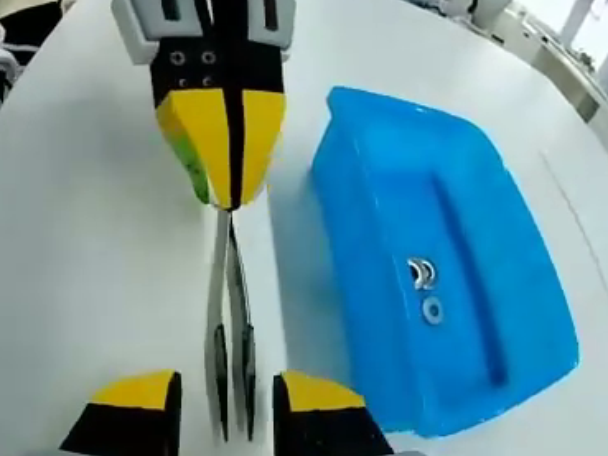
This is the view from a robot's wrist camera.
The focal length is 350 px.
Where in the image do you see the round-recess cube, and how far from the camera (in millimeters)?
I don't see any round-recess cube in this image.
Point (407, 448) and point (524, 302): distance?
About 104 millimeters
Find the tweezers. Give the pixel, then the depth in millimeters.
(228, 295), 149 millimeters
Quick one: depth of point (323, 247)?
About 181 millimeters
